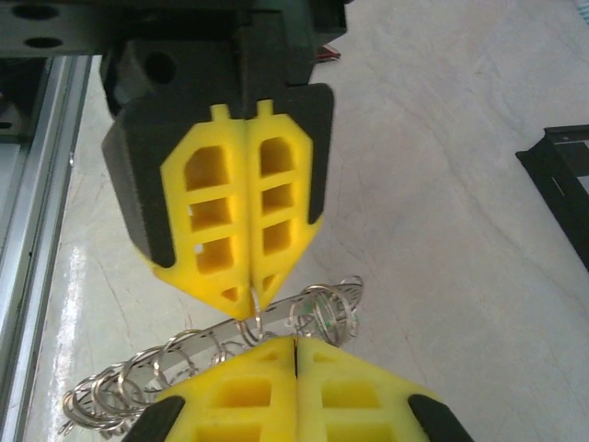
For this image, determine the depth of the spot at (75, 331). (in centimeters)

about 23.5 centimeters

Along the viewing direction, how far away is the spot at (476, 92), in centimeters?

about 43.6 centimeters

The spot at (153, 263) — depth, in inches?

about 3.3 inches

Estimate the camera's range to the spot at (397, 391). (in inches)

about 2.6 inches

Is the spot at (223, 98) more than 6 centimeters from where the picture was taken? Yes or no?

yes

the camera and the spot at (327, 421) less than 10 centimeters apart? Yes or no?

yes

